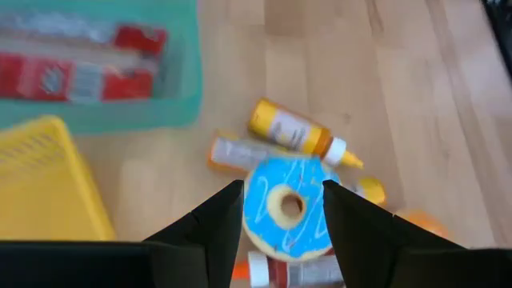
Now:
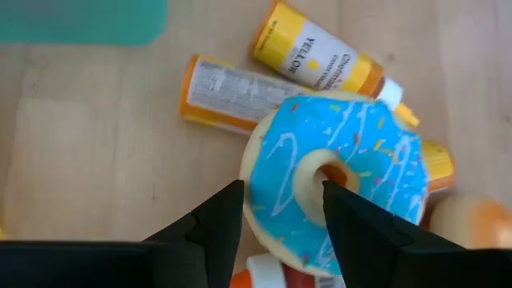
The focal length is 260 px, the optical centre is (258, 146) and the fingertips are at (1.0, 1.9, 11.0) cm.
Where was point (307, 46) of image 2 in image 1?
[278, 126]
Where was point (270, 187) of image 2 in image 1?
[254, 206]
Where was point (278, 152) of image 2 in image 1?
[257, 188]
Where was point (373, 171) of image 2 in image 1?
[311, 196]
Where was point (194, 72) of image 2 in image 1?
[215, 143]
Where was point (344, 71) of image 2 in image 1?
[303, 138]
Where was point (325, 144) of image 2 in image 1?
[283, 182]
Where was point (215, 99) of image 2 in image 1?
[227, 159]
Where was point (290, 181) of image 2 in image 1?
[265, 202]
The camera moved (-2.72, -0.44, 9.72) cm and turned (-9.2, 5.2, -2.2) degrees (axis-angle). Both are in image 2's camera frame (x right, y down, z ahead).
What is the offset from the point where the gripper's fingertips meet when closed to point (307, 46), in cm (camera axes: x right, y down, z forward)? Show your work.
In image 1: (278, 126)
Lens distortion: small
Without the rotation = (278, 126) rotated by (9.2, -5.2, 2.2) degrees = (256, 84)
Disparity in x = 256 - 307 = -51 px
Pixels from centre = 256 - 258 = -2 px
Depth = (focal length * move right - pixels from centre * move ahead) / disparity = (260 * (-2.72) - (-2) * 9.72) / (-51) = (-707.2 - (-19.44)) / (-51) = -687.76 / (-51) = 13.5 cm
Right of the camera = (x - centre x) * depth / focal length = (307 - 258) * 13.5 / 260 = 2.5 cm
Down from the camera = (y - centre y) * depth / focal length = (46 - 146) * 13.5 / 260 = -5.2 cm
From the fingertips = (right, down, depth) - fingertips = (2.5, -5.2, 13.5) - (1.0, 1.9, 11.0) = (1.5, -7.1, 2.5) cm
Between the fingers? no
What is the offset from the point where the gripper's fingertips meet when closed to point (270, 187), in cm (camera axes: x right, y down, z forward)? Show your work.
In image 1: (254, 206)
Lens distortion: small
Without the rotation = (254, 206) rotated by (9.2, -5.2, 2.2) degrees = (229, 163)
Disparity in x = 229 - 270 = -41 px
Pixels from centre = 229 - 258 = -29 px
Depth = (focal length * move right - pixels from centre * move ahead) / disparity = (260 * (-2.72) - (-29) * 9.72) / (-41) = (-707.2 - (-281.88)) / (-41) = -425.32 / (-41) = 10.4 cm
Right of the camera = (x - centre x) * depth / focal length = (270 - 258) * 10.4 / 260 = 0.5 cm
Down from the camera = (y - centre y) * depth / focal length = (187 - 146) * 10.4 / 260 = 1.6 cm
From the fingertips = (right, down, depth) - fingertips = (0.5, 1.6, 10.4) - (1.0, 1.9, 11.0) = (-0.5, -0.3, -0.6) cm
Between the fingers? yes
